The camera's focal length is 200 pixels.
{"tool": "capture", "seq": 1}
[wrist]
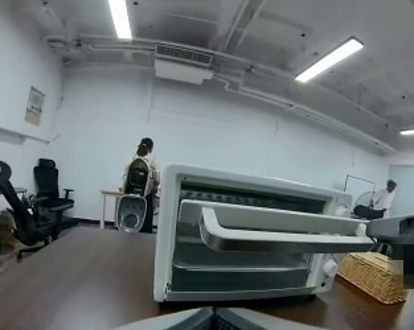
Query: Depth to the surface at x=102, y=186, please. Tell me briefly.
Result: The surface at x=102, y=186 sits 348 cm from the camera.
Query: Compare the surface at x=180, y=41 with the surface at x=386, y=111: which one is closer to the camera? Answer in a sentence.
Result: Between the surface at x=180, y=41 and the surface at x=386, y=111, the lens is nearest to the surface at x=180, y=41.
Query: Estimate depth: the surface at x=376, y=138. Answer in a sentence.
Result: The range from the camera to the surface at x=376, y=138 is 466 cm.
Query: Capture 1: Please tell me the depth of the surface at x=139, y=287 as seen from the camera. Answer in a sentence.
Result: The z-distance from the camera to the surface at x=139, y=287 is 37 cm.
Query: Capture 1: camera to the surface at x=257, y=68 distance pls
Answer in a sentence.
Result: Relative to the camera, the surface at x=257, y=68 sits at a depth of 389 cm.
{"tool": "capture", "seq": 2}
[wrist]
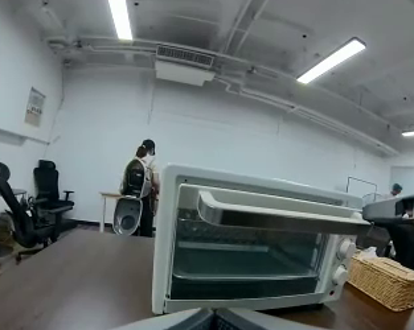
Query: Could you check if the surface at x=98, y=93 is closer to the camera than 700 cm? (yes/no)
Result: Yes.
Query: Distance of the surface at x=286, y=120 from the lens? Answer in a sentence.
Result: Relative to the camera, the surface at x=286, y=120 sits at a depth of 435 cm.
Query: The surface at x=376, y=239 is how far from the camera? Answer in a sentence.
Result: The camera is separated from the surface at x=376, y=239 by 143 cm.
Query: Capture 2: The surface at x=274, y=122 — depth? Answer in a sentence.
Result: Looking through the camera, the surface at x=274, y=122 is about 428 cm away.
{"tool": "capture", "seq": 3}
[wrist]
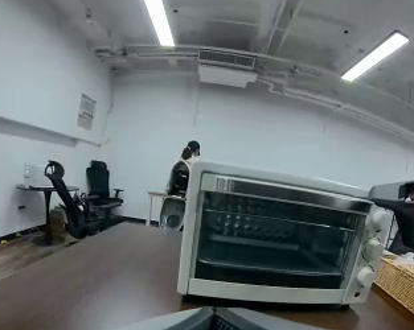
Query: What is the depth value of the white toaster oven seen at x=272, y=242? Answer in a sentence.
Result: As far as I can tell, the white toaster oven seen at x=272, y=242 is 53 cm from the camera.
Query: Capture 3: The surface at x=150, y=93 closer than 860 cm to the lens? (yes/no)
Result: Yes.
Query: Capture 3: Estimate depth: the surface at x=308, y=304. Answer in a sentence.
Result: Relative to the camera, the surface at x=308, y=304 sits at a depth of 34 cm.
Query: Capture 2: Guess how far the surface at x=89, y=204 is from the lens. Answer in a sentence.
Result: The camera is separated from the surface at x=89, y=204 by 338 cm.
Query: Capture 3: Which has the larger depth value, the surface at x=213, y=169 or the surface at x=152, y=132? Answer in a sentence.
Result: Comparing how far the surface at x=213, y=169 and the surface at x=152, y=132 are from the camera, the farther is the surface at x=152, y=132.
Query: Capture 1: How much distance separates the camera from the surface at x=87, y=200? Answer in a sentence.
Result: The z-distance from the camera to the surface at x=87, y=200 is 341 cm.
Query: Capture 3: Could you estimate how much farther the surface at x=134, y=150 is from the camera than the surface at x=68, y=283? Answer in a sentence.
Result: Along the optical axis, the surface at x=134, y=150 lies beyond the surface at x=68, y=283 by 360 cm.
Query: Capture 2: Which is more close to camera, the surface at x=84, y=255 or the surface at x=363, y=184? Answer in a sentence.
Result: For the surface at x=84, y=255 versus the surface at x=363, y=184, closer to the camera is the surface at x=84, y=255.
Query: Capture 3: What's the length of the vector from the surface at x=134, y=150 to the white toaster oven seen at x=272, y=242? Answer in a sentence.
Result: The distance of the surface at x=134, y=150 from the white toaster oven seen at x=272, y=242 is about 378 cm.
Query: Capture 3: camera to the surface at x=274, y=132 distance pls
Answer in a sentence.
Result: The range from the camera to the surface at x=274, y=132 is 390 cm.
